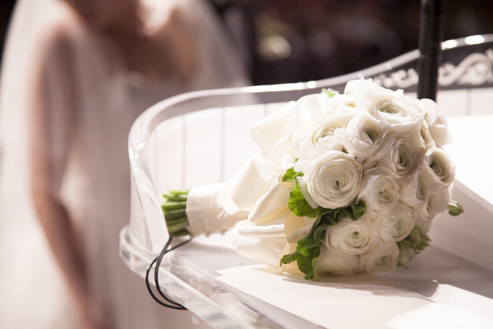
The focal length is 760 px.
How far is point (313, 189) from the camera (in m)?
0.664
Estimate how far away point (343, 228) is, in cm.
67.6
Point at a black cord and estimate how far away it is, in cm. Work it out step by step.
Pixel: (156, 278)
Opposite edges: (161, 305), (170, 236)
Apparent size = √((170 - 161)² + (305 - 236)²) = 70 px
True size ≈ 6.5 cm
Depth = focal length · true size / apparent size = 760 · 6.5 / 70 = 70.6 cm
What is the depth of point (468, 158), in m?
0.800
